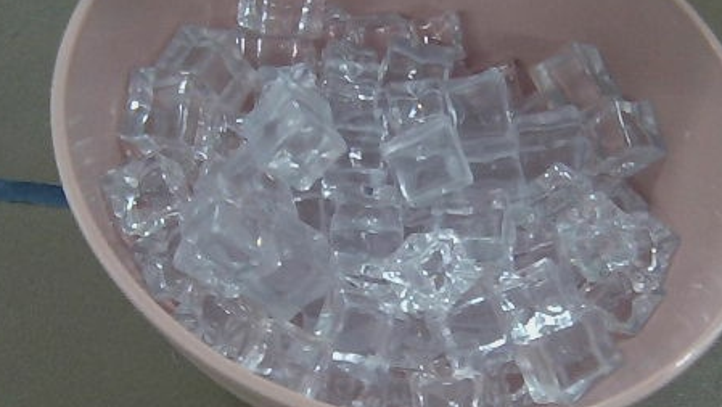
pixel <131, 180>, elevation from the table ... 2.8 inches
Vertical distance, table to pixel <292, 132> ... 2.9 inches
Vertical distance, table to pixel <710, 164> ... 3.1 inches
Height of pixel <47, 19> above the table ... 0.0 inches
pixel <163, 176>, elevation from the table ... 2.8 inches
